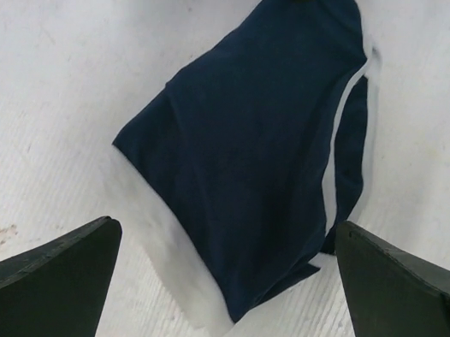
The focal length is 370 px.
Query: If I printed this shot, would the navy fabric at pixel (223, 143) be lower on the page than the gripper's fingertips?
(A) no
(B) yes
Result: A
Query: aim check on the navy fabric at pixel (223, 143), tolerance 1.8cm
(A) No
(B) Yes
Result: A
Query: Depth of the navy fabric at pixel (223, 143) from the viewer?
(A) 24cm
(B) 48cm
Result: A
